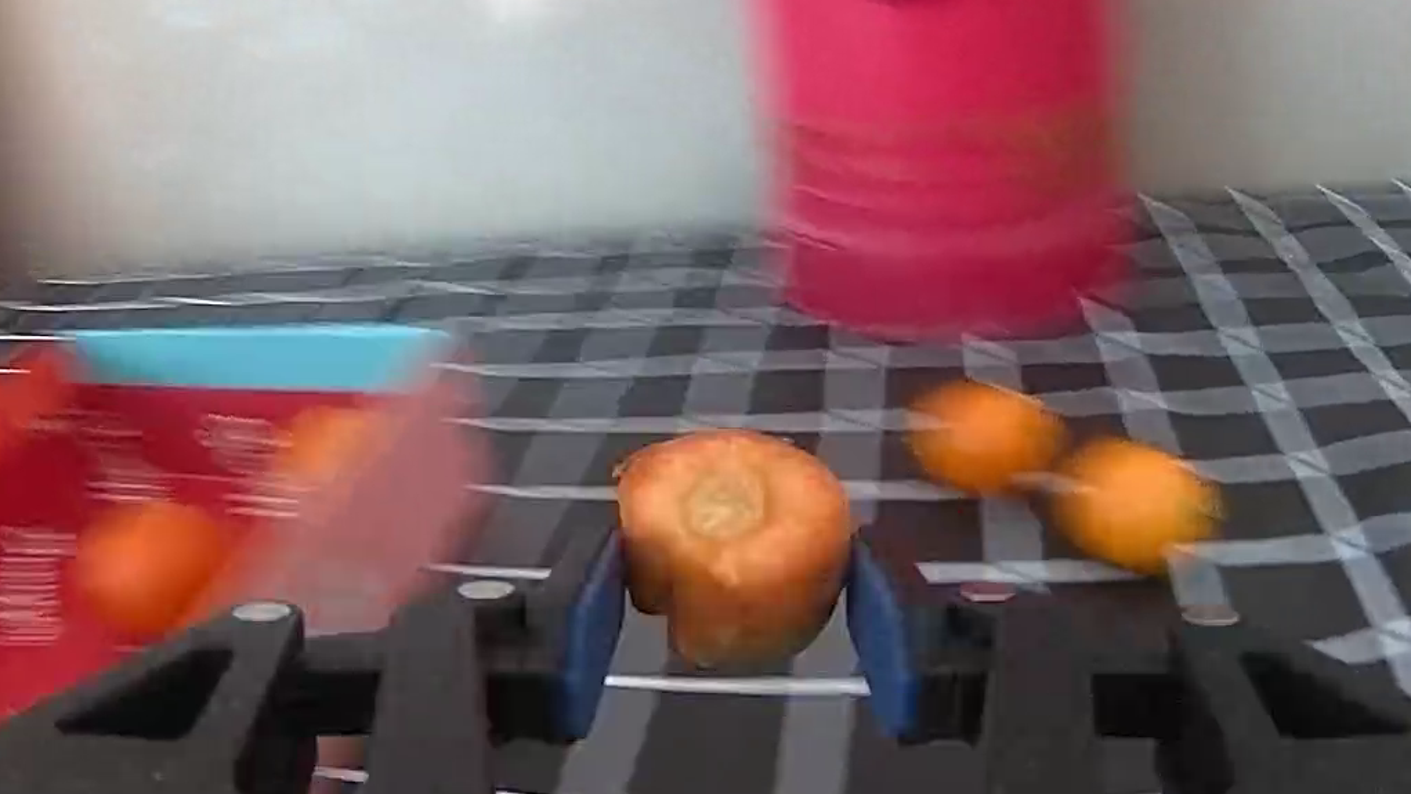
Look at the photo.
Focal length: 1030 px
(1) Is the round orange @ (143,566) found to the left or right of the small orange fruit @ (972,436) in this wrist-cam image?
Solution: left
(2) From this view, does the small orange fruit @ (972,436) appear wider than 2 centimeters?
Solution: yep
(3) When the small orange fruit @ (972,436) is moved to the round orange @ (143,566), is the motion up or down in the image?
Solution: down
